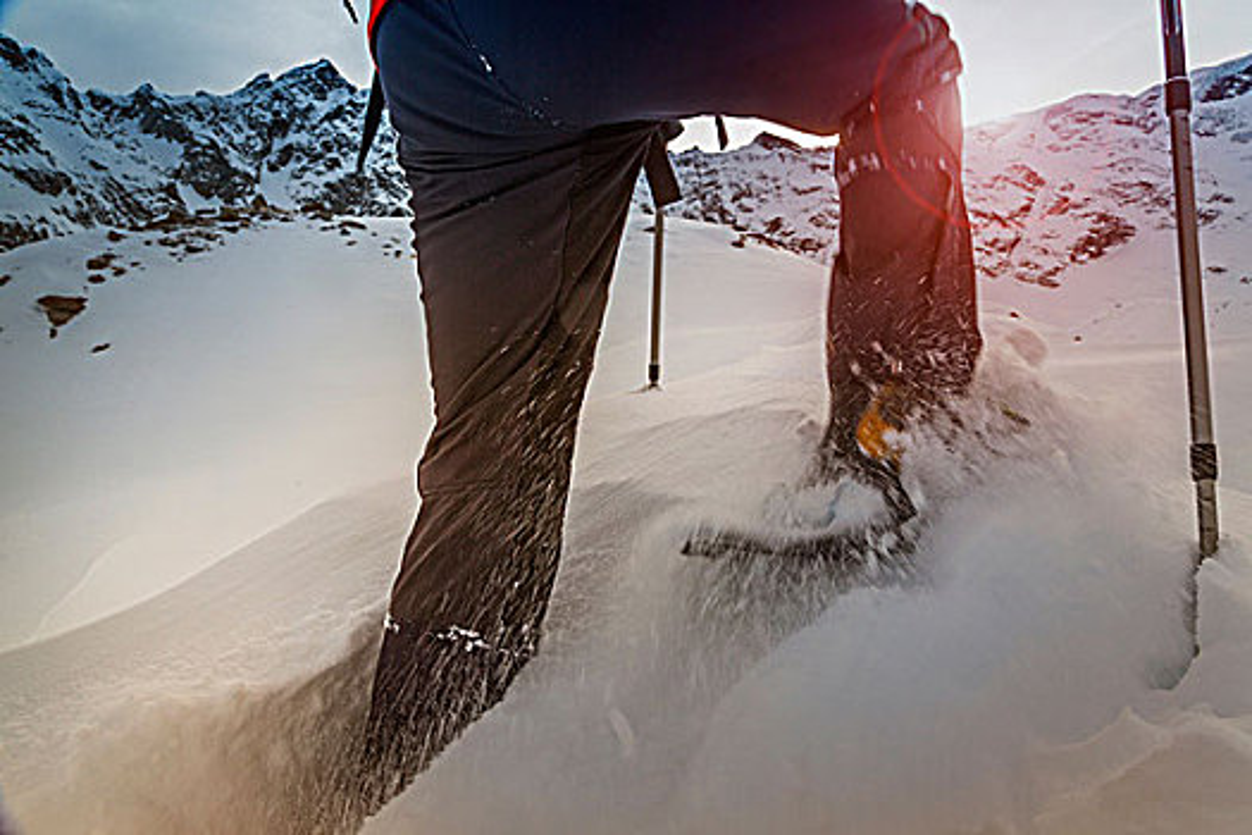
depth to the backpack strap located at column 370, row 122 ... 0.952 m
